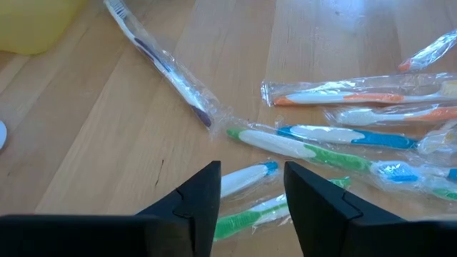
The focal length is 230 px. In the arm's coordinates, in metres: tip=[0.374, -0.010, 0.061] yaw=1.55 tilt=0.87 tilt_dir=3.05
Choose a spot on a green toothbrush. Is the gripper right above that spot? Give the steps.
Green toothbrush: pixel (270, 210)
Where the gripper would land: (238, 202)
Offset right in the picture ≈ 0.021 m
Offset up in the picture ≈ -0.008 m
Picture right, in the arm's axes = (cos(yaw), sin(yaw)) = (cos(1.55), sin(1.55)) = (0.021, 1.000)
Picture up, in the arm's axes = (-sin(yaw), cos(yaw)) = (-1.000, 0.021)
Move = offset right · picture right + offset up · picture up = 0.021 · (0.021, 1.000) + (-0.008) · (-1.000, 0.021) = (0.008, 0.021) m
Goal = tip + move = (0.374, -0.010) + (0.008, 0.021) = (0.382, 0.011) m
Distance to move = √(0.008² + 0.021²) = 0.022 m
Lined up (within 0.02 m)? 0.022 ≥ 0.02, so no
